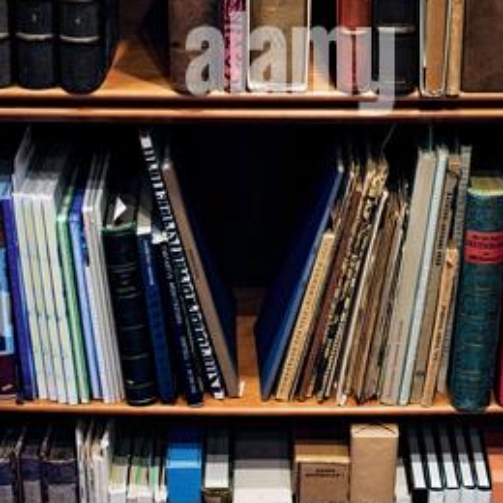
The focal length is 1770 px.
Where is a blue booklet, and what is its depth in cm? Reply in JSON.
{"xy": [293, 279], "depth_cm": 163.6}
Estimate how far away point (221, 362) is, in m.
1.637
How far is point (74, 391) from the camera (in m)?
1.635
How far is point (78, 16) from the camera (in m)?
1.507
